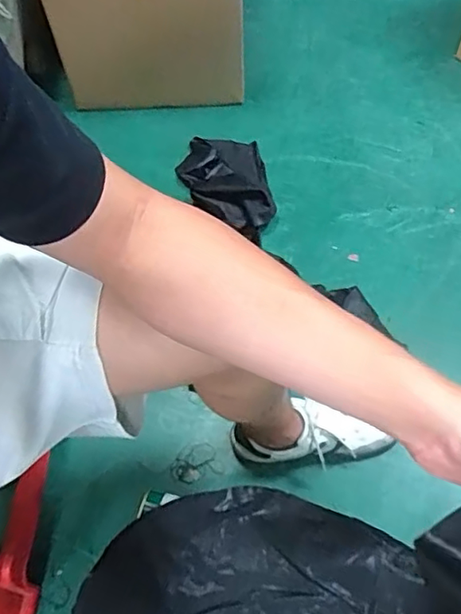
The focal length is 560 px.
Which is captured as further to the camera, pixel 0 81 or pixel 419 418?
pixel 419 418

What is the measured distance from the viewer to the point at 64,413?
0.531 m

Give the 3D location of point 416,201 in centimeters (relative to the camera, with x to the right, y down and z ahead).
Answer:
(38.4, -22.1, 114.4)

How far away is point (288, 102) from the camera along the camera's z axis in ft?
4.209

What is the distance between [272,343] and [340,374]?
0.049 meters

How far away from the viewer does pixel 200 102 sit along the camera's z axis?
4.139ft

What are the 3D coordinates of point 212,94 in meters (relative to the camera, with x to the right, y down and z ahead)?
(-0.041, -0.484, 1.238)

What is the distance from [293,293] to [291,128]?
96.8 centimetres

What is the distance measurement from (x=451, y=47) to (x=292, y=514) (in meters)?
1.227

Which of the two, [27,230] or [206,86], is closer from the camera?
[27,230]

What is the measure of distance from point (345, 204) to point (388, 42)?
0.542m

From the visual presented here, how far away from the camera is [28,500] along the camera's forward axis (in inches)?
32.24

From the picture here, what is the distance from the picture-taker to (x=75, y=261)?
426mm

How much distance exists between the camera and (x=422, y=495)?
90.3cm

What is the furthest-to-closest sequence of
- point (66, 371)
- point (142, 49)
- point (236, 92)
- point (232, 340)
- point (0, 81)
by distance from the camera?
point (236, 92) > point (142, 49) > point (66, 371) > point (232, 340) > point (0, 81)

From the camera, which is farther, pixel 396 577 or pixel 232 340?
pixel 396 577

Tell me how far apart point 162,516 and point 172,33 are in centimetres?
90.1

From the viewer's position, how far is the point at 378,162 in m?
1.194

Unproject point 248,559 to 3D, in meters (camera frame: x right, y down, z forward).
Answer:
(0.020, 0.271, 0.635)

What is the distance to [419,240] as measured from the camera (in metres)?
1.102

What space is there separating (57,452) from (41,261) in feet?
1.749

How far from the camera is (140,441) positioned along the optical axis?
935mm

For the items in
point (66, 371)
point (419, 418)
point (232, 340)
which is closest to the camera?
point (419, 418)
